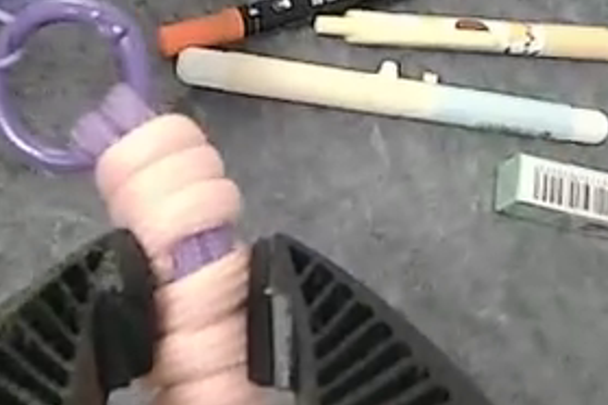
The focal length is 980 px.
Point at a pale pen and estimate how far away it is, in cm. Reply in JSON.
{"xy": [399, 94], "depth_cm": 30.5}
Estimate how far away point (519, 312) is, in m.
0.30
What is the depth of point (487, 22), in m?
0.32
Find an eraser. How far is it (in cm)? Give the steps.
Position in the image: (591, 199)
Endpoints: (589, 225), (600, 171)
Size in pixels = sqrt((600 - 589)**2 + (225 - 171)**2) = 55 px
Physical size ~ 1.7 cm
Distance = focal length * physical size / size in pixels = 980 * 1.7 / 55 = 30.3 cm
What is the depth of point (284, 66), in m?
0.30
